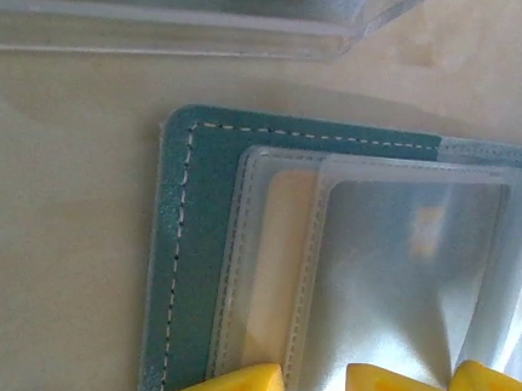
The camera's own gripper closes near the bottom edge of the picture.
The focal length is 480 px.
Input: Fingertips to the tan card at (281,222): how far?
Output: 1.4in
